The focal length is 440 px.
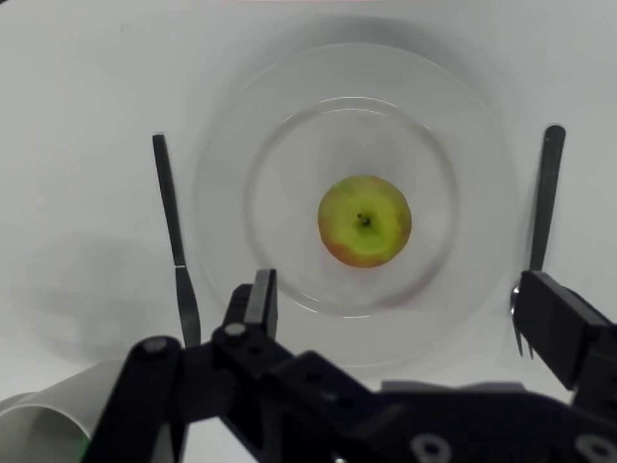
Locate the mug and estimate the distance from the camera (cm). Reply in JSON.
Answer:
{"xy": [78, 393], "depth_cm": 31.4}

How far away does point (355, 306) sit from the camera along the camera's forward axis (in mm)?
368

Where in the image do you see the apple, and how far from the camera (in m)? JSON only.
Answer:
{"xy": [364, 222], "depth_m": 0.299}

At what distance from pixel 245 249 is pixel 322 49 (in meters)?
0.17

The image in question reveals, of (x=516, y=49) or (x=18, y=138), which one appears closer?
(x=516, y=49)

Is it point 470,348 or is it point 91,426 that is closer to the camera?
point 91,426

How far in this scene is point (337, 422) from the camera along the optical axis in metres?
0.08

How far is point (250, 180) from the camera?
0.36 metres

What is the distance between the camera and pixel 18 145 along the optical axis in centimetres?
38.6

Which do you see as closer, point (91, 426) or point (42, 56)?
point (91, 426)

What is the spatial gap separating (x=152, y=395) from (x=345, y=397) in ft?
0.13

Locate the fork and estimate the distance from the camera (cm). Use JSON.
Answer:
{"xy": [544, 200], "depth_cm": 35.9}

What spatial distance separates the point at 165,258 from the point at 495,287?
0.929 ft

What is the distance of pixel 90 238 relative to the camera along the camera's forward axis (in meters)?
0.39

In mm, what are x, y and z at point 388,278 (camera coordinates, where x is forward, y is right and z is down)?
(364, 66, 39)

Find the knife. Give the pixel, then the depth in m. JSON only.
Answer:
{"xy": [173, 232], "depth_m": 0.382}

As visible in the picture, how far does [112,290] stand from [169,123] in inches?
6.18

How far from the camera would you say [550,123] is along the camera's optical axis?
0.35 m

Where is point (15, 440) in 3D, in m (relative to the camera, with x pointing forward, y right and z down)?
(0.320, -0.213, 0.152)

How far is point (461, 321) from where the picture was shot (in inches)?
13.83

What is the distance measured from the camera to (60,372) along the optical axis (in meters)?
0.40
